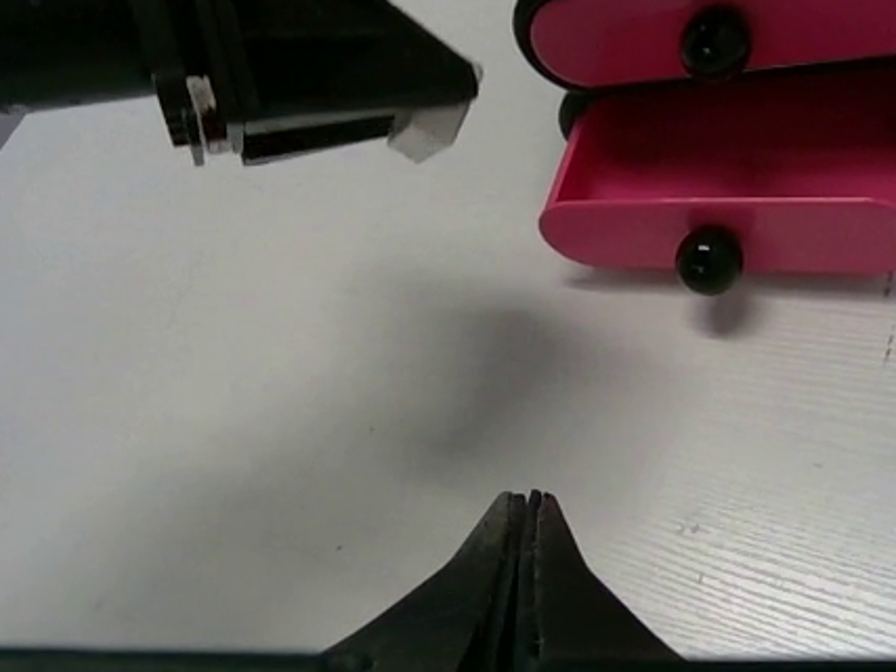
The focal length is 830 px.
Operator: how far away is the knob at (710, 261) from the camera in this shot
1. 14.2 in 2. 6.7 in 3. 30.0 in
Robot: 1
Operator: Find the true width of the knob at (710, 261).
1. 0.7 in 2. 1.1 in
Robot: 2
